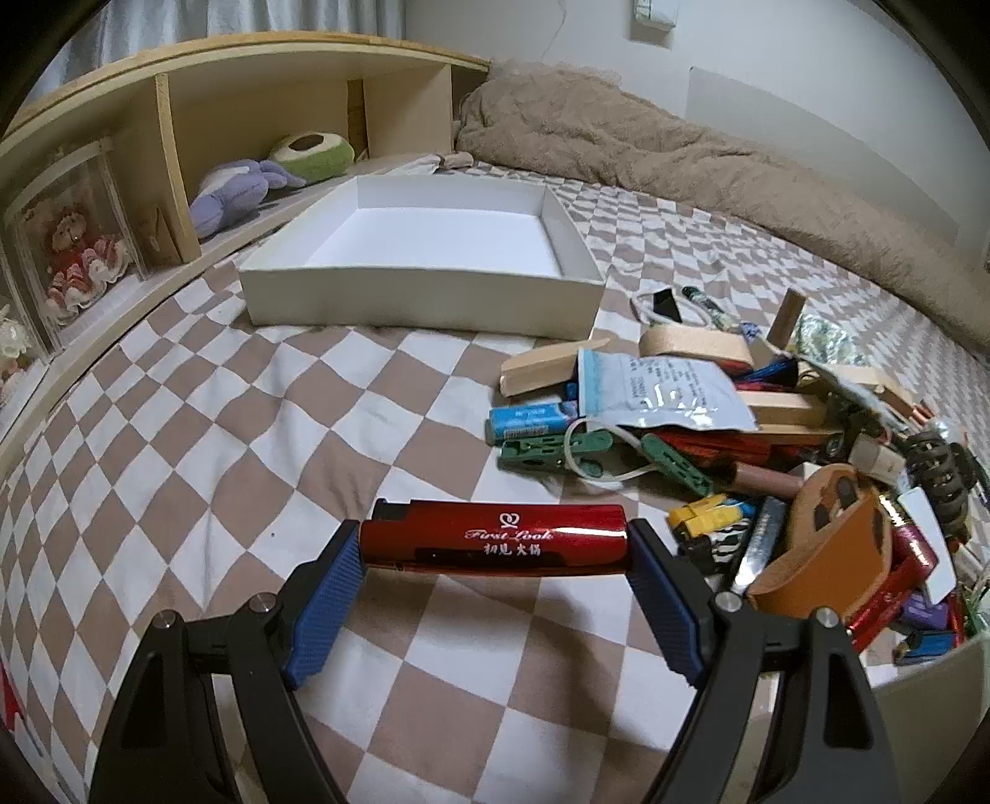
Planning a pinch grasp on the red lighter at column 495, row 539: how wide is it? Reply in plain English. The estimated width of the red lighter at column 495, row 539 is 2.1 centimeters.
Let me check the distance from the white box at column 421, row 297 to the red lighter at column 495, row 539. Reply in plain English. Going straight from the white box at column 421, row 297 to the red lighter at column 495, row 539 covers 18.6 centimeters.
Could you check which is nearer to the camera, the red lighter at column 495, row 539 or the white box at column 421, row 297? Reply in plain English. In the comparison between the red lighter at column 495, row 539 and the white box at column 421, row 297, the closer to the camera is the red lighter.
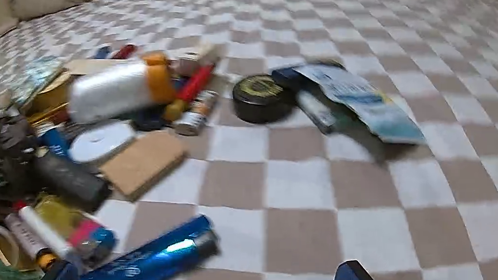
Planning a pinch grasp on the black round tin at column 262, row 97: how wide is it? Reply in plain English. The estimated width of the black round tin at column 262, row 97 is 4.8 centimeters.
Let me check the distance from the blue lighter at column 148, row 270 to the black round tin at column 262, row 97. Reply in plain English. Going straight from the blue lighter at column 148, row 270 to the black round tin at column 262, row 97 covers 14.5 centimeters.
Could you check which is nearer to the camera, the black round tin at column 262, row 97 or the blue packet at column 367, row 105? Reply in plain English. In the comparison between the black round tin at column 262, row 97 and the blue packet at column 367, row 105, the closer to the camera is the blue packet.
